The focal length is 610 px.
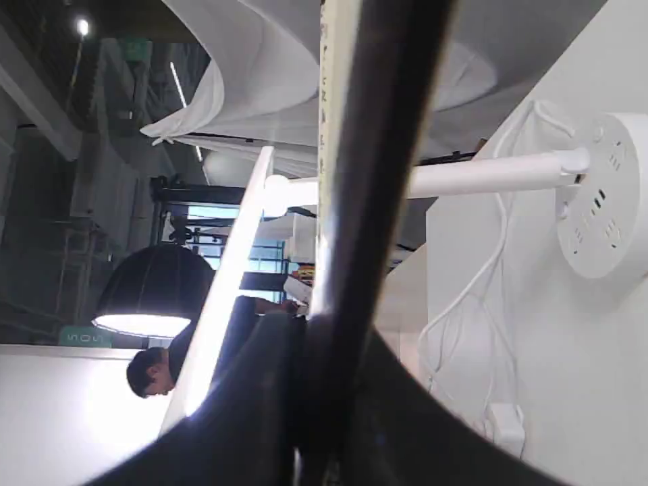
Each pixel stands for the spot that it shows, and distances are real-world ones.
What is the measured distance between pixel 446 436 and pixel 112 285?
129.05 inches

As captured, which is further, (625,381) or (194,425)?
(625,381)

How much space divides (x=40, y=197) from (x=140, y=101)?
160.2 centimetres

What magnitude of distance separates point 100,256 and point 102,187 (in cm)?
57.1

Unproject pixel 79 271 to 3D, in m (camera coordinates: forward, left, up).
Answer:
(4.799, 1.908, -0.222)

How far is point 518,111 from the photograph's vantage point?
770mm

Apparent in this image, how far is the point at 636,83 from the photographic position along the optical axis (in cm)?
52.6

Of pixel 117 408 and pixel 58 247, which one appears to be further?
pixel 58 247

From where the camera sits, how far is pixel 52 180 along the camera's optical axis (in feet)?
14.64

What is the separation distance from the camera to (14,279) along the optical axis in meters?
4.08

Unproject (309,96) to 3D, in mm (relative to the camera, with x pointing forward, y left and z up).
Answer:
(2188, 52, 531)

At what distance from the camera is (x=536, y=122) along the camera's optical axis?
70.0 cm

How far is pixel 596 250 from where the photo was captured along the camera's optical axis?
519 mm

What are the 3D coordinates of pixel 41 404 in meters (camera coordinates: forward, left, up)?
(3.588, 1.628, -0.928)

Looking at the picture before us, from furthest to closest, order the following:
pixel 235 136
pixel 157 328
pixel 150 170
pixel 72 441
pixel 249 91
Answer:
pixel 150 170 → pixel 72 441 → pixel 157 328 → pixel 235 136 → pixel 249 91

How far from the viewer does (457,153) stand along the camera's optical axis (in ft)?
8.25

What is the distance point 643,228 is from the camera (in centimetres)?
47.1

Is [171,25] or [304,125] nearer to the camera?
[304,125]

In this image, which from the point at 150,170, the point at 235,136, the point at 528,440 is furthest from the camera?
the point at 150,170

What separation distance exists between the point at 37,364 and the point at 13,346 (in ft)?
0.63

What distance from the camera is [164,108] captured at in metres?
5.65

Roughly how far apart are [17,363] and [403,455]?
13.338 ft

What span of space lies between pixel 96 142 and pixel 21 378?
2.05 metres
